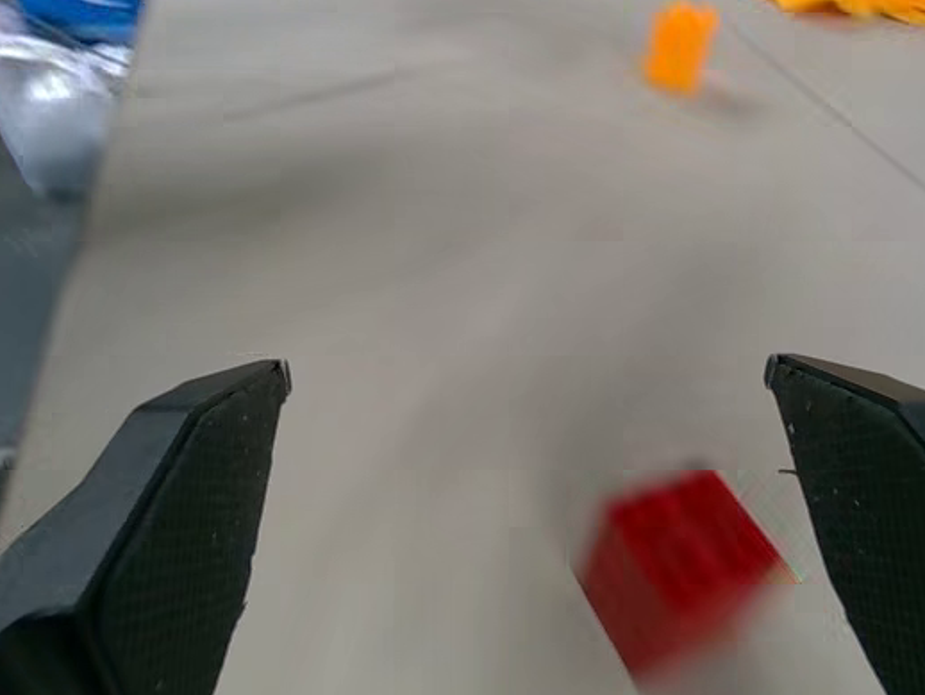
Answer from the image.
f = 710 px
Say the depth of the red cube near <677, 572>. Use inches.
Around 6.1 in
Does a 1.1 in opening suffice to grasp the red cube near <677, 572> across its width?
No
